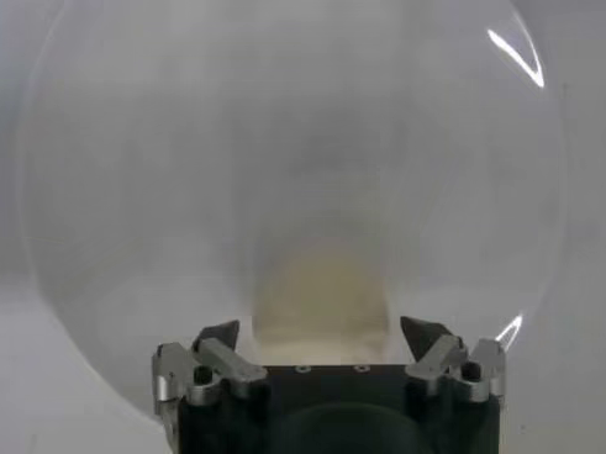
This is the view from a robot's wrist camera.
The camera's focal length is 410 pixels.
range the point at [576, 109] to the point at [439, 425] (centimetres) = 26.0
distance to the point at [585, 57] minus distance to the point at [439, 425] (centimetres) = 15.1
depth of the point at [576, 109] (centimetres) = 28.7
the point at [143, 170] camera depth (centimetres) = 21.6
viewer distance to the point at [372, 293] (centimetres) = 25.2
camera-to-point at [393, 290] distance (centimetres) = 25.5
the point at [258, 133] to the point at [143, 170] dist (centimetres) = 6.5
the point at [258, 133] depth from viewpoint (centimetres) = 23.1
